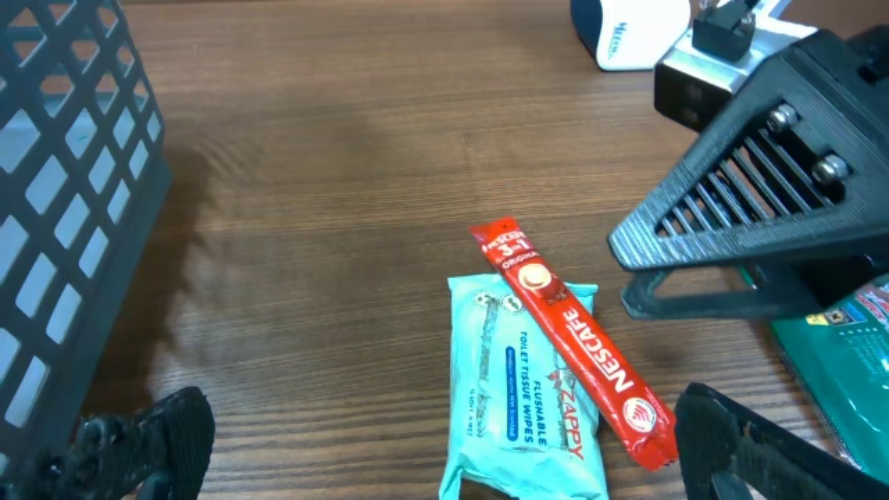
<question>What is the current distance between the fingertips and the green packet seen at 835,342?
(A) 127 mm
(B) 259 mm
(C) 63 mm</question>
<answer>B</answer>
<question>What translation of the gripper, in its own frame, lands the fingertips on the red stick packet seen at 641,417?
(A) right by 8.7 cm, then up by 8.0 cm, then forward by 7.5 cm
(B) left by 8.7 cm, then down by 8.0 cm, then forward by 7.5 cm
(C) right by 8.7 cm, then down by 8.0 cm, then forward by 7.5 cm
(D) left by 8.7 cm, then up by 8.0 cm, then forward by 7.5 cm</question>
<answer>C</answer>
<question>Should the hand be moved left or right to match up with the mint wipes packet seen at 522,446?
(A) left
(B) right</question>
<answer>B</answer>
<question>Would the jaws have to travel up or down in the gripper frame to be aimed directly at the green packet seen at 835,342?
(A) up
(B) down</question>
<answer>B</answer>
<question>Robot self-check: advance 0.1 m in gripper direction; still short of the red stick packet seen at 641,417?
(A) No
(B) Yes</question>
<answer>A</answer>
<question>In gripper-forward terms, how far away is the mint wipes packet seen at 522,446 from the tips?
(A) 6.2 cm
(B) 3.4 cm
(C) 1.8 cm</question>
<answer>A</answer>
